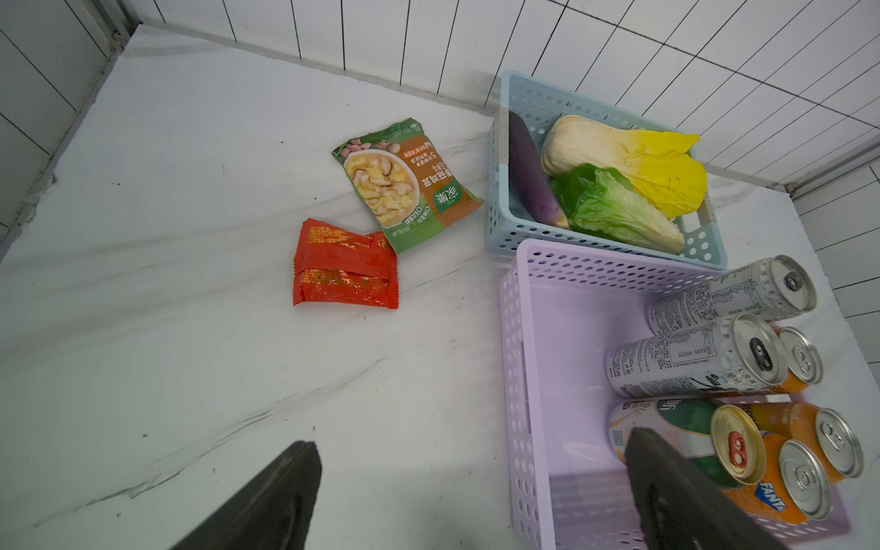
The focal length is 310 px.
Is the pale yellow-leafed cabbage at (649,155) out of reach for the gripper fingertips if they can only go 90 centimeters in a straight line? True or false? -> False.
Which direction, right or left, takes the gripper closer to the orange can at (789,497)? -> right
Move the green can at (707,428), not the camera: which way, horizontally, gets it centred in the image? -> left
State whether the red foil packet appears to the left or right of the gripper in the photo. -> left
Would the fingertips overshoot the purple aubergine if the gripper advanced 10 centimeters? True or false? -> False.
